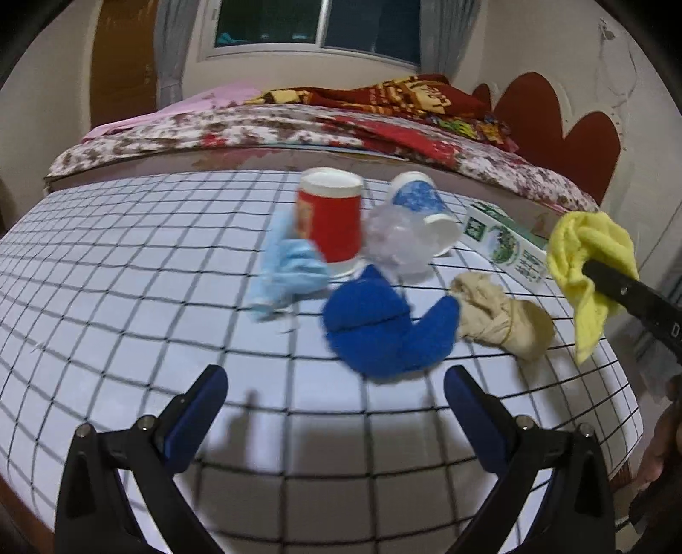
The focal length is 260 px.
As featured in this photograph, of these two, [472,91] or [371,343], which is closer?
[371,343]

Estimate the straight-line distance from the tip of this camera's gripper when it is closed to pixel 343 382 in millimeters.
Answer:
34

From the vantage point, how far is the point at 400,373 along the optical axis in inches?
5.95

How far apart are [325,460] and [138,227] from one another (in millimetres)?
327

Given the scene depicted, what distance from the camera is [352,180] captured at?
0.657 ft

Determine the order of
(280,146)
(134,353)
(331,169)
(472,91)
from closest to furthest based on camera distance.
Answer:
1. (134,353)
2. (331,169)
3. (280,146)
4. (472,91)

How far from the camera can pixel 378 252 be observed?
0.224 metres

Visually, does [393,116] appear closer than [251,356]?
No

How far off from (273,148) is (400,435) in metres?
0.504

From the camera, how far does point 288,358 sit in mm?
164

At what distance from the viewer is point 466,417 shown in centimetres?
8.2

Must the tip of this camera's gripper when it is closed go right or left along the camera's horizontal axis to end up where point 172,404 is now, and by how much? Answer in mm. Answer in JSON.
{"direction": "left", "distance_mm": 56}

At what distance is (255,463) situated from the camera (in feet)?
0.365

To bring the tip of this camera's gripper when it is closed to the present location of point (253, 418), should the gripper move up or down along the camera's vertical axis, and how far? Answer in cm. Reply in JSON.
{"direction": "down", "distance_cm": 3.8}

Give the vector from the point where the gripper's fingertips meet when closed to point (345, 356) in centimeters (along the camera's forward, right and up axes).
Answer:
(2.7, 0.8, -0.6)

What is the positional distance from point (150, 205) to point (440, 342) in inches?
15.71

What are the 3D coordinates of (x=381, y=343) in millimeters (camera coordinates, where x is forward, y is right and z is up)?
(144, 28, -30)

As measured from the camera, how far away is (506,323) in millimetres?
168

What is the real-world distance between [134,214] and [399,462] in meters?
0.411

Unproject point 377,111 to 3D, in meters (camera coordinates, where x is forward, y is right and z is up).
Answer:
(1.065, 0.223, 0.895)

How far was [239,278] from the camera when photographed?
0.702ft

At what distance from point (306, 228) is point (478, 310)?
0.150 m

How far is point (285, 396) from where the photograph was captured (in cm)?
14.4

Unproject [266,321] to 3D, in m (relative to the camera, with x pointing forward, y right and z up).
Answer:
(0.184, -0.048, -0.022)

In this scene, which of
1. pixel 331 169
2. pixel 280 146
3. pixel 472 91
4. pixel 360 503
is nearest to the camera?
pixel 360 503

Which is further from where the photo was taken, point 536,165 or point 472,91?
point 472,91

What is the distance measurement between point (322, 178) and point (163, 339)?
0.568 ft
